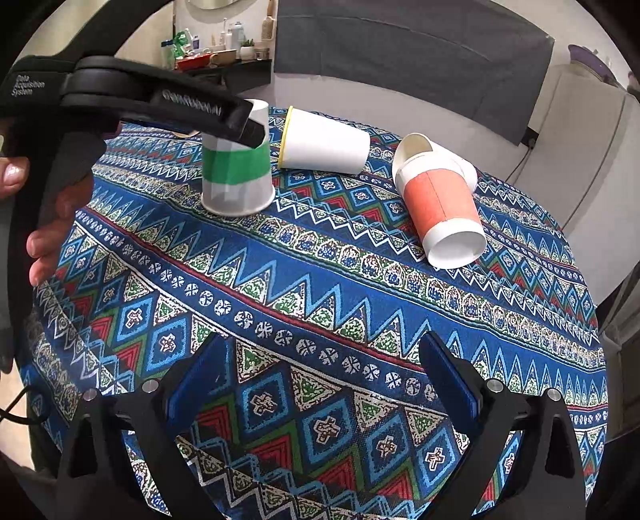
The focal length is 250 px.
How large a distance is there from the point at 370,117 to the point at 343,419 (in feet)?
3.644

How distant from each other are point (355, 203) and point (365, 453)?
0.699ft

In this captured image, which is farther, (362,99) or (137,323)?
(362,99)

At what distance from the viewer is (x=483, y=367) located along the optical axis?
14.1 centimetres

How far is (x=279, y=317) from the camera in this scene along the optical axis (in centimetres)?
15.4

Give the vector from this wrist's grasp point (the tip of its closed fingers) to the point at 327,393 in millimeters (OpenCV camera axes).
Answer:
(4, 36, -2)

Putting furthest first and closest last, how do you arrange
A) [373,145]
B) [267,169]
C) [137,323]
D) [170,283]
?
[373,145] → [267,169] → [170,283] → [137,323]

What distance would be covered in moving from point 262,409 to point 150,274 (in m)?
0.130

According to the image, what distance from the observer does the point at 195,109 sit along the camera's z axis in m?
0.078

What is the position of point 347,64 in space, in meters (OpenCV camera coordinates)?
(0.120, -0.841, 0.766)

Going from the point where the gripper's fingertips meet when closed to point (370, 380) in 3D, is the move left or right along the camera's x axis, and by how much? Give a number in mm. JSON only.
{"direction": "right", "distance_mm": 29}

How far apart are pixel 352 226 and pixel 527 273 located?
0.715ft

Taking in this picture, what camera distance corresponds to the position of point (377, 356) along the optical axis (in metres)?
0.144

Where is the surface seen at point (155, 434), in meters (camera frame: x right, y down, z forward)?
(-0.044, 0.045, 0.043)

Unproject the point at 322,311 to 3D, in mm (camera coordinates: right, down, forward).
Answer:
(2, 29, 160)

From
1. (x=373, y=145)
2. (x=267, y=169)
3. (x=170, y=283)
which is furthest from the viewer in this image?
(x=373, y=145)

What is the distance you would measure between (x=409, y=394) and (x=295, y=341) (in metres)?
0.079

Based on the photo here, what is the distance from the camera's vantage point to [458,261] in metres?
0.191

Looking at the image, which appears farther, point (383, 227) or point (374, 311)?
point (383, 227)

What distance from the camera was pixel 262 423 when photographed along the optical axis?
111mm

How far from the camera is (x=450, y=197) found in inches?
6.75

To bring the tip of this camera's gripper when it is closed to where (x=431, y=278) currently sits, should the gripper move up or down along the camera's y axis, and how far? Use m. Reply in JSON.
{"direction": "up", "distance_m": 0.026}

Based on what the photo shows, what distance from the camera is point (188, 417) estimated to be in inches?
2.56

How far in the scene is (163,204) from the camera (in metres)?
0.207

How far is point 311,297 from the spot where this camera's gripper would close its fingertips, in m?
0.040

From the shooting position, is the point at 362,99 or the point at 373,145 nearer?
the point at 373,145

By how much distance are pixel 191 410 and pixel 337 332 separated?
102 millimetres
